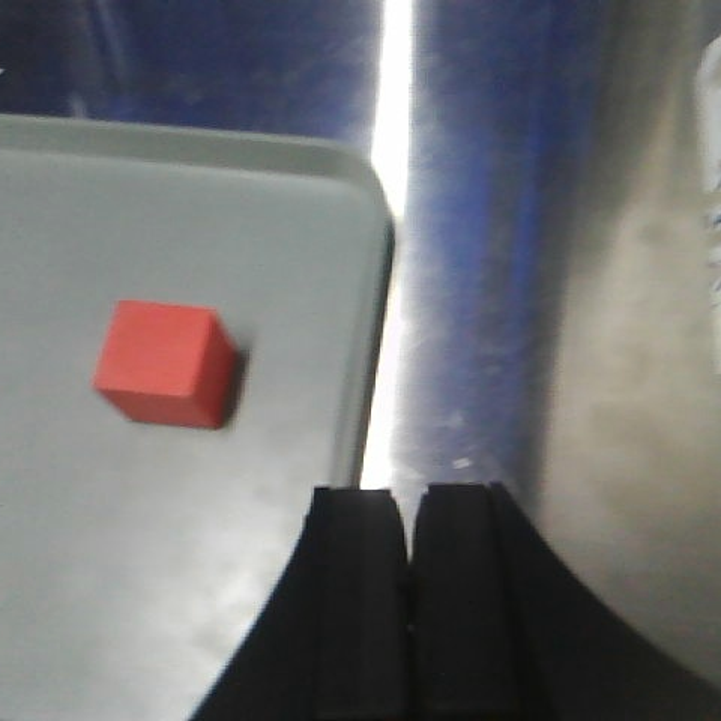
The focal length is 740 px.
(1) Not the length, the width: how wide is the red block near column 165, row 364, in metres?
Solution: Approximately 0.05 metres
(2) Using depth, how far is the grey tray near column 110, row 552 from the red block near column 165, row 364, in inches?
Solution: Approximately 3 inches
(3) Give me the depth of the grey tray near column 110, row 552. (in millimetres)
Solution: Approximately 262 millimetres
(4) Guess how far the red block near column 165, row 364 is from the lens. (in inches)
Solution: Approximately 10 inches
